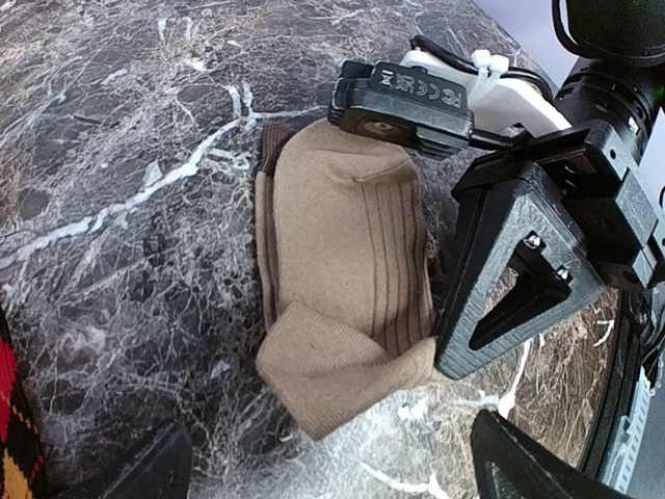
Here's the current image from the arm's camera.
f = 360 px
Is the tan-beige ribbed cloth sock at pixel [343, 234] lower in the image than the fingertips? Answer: no
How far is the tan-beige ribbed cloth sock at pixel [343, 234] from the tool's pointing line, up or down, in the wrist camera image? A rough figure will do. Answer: up: 1 inch
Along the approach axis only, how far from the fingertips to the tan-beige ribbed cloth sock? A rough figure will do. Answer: 3 inches
